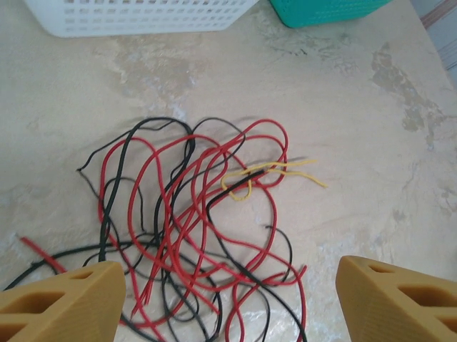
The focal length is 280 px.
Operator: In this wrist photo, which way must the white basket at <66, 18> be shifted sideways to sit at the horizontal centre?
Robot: Right.
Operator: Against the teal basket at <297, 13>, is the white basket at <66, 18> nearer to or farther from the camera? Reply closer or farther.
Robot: Closer.
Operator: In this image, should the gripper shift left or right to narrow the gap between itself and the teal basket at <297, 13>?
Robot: Right.
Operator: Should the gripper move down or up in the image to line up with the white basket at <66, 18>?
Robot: Up.
